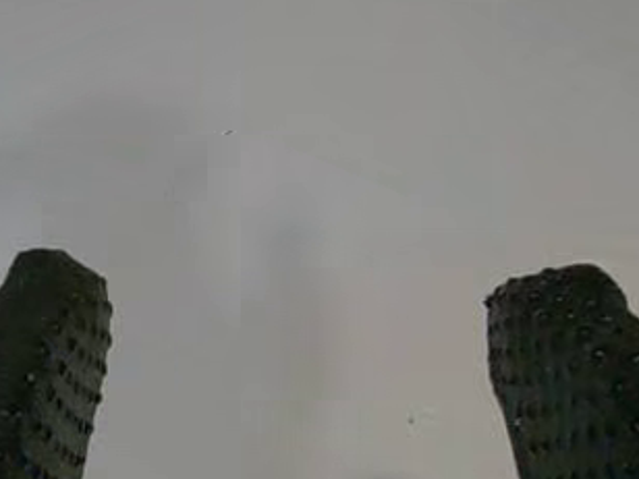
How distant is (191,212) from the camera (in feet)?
0.764

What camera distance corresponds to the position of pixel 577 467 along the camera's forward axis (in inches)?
3.18

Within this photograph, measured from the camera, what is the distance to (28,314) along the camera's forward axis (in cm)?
7.9

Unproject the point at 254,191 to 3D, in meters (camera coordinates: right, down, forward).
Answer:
(-0.019, -0.014, 0.239)

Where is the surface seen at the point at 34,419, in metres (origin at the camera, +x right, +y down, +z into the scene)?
(-0.024, 0.015, 0.069)

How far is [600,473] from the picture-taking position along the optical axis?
0.077m

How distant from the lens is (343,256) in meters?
0.220

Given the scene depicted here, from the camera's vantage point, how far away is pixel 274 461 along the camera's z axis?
0.170 meters

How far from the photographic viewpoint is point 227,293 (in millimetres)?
208

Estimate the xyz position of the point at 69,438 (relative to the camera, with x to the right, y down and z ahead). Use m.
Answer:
(-0.024, 0.019, 0.080)

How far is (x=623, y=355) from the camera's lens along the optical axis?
7.9 cm

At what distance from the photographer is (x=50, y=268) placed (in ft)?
0.291
